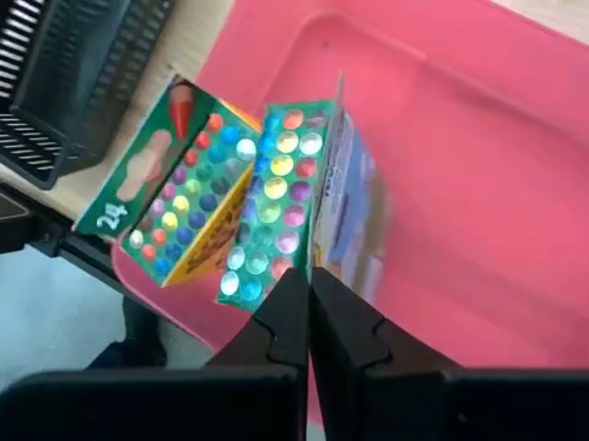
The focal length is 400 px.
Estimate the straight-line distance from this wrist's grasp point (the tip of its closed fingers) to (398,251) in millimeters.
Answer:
136

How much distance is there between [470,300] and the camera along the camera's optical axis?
22.9 cm

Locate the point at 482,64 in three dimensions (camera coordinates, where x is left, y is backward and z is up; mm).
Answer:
(-100, -216, 83)

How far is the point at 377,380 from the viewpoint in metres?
0.057

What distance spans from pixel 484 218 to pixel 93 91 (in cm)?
23.0

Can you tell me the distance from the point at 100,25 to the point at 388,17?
0.188m

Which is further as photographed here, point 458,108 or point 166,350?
point 166,350

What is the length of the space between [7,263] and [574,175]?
5.192 feet

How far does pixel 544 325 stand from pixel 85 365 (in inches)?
55.15

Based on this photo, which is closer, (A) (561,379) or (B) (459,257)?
(A) (561,379)

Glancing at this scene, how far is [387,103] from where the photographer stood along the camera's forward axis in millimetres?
228

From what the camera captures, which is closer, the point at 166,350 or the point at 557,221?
the point at 557,221

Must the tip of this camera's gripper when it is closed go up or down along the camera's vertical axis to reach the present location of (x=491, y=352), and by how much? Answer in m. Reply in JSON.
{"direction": "down", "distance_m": 0.056}

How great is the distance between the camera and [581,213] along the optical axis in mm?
213

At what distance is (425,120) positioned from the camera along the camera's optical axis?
0.736 feet

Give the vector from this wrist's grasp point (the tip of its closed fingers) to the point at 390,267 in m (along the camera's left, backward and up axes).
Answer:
(-0.051, -0.127, -0.010)

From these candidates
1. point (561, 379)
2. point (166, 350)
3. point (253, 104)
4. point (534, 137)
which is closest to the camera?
point (561, 379)

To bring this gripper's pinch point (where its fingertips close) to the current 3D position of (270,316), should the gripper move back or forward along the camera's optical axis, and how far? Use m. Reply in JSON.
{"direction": "back", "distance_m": 0.035}

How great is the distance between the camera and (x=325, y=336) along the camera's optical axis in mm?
82

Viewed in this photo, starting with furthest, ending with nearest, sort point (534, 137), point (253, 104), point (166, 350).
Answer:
1. point (166, 350)
2. point (253, 104)
3. point (534, 137)

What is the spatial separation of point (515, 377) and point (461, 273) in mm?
206

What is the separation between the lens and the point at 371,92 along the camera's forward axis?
0.229m

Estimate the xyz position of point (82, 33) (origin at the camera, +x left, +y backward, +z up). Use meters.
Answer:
(0.145, -0.263, 0.128)

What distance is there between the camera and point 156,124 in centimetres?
16.8

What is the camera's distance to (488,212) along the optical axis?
0.222 m

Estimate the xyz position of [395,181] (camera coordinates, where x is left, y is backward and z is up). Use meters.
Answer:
(-0.057, -0.231, 0.022)

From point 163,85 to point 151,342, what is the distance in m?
1.121
